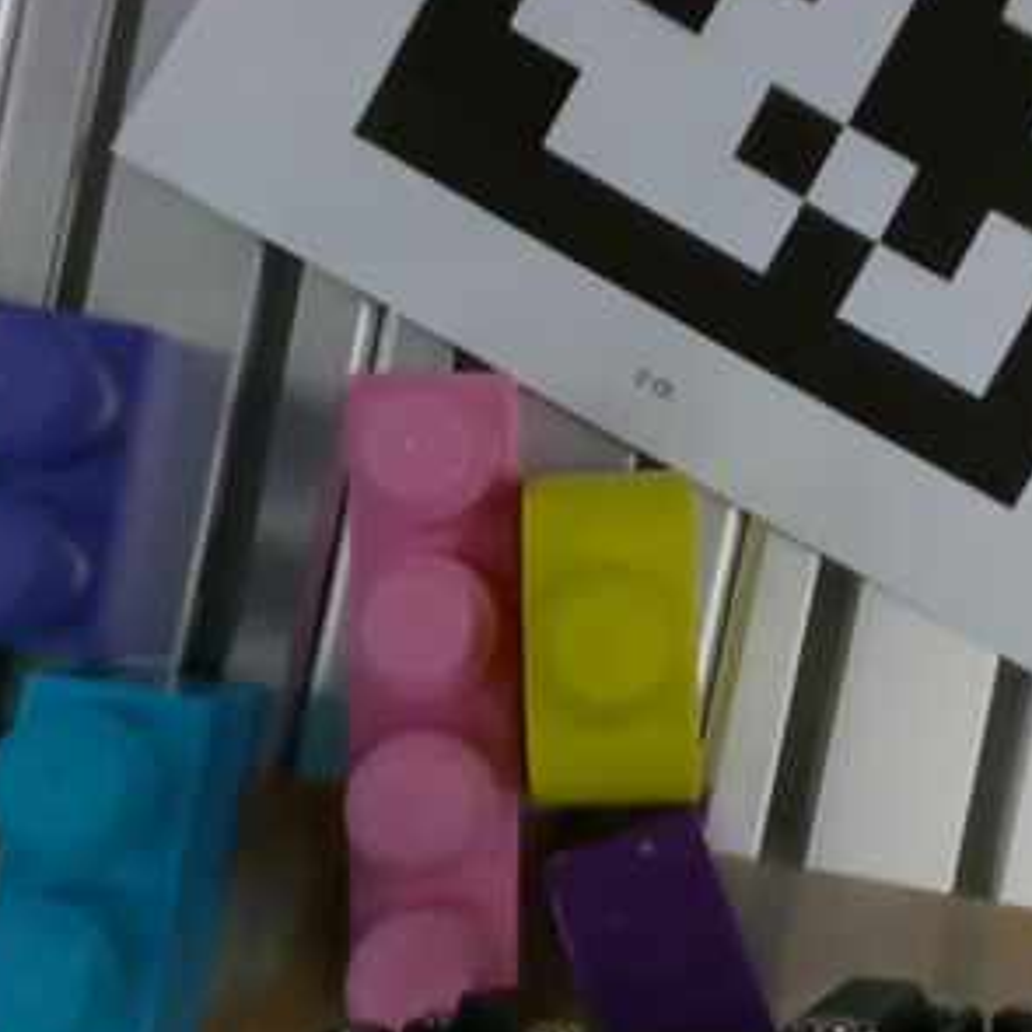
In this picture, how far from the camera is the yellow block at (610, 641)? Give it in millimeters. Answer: About 264 mm
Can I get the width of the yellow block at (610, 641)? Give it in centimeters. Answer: About 2.9 cm
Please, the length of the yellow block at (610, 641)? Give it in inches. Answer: About 2.3 in
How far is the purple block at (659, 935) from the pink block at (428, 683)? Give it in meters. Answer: About 0.061 m
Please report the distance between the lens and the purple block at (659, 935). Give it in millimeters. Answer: About 284 mm
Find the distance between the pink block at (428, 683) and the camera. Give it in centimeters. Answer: About 27.6 cm
